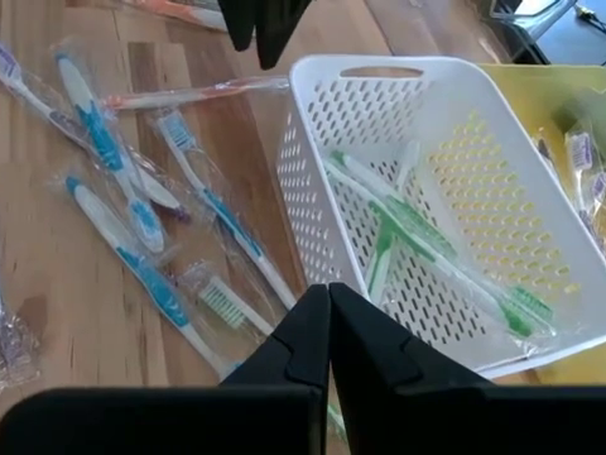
Give me the range from the camera to the point at x=558, y=29.
A: 231 centimetres
B: 452 centimetres
A: 231 centimetres
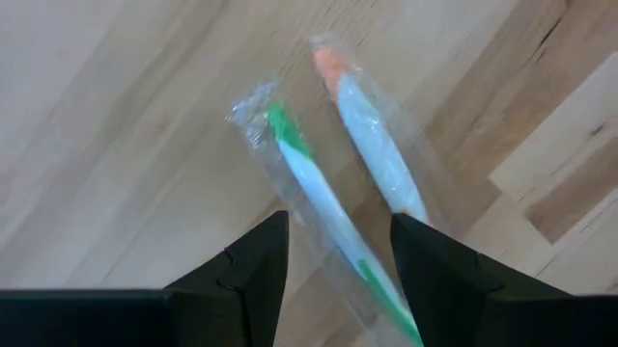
Give me the range from the camera to the point at x=100, y=154.
A: 5 centimetres
B: 11 centimetres
B: 11 centimetres
